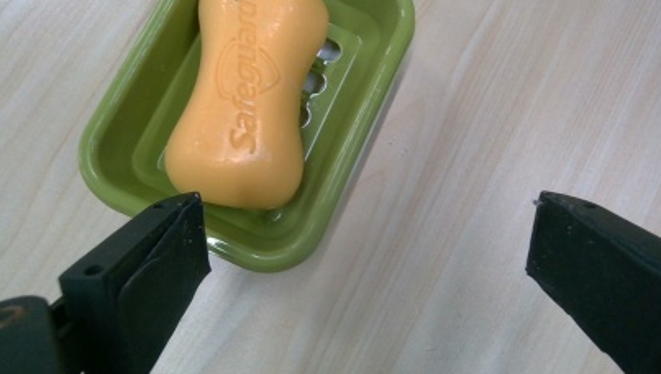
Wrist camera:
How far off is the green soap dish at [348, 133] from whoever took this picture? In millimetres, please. 138mm.
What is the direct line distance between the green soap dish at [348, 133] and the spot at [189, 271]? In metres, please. 0.08m.
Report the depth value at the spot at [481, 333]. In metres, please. 0.17m.
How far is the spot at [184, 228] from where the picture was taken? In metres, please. 0.08m.
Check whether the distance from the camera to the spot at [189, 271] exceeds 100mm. No.
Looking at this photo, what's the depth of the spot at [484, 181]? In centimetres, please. 17cm.
